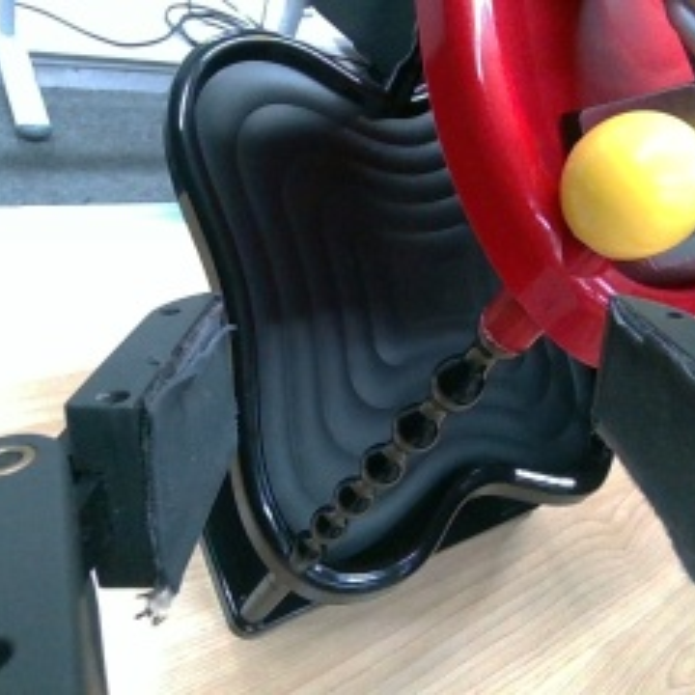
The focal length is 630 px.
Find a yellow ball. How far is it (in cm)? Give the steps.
Pixel: (638, 166)
Edges: (638, 111), (638, 259)
Apparent size = 259 - 111 = 148 px
Actual size ≈ 3.1 cm
Distance from the camera = focal length × actual size / apparent size = 630 × 3.1 / 148 = 13.2 cm
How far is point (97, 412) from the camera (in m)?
0.071
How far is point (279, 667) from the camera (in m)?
0.365
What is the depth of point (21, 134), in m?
1.371
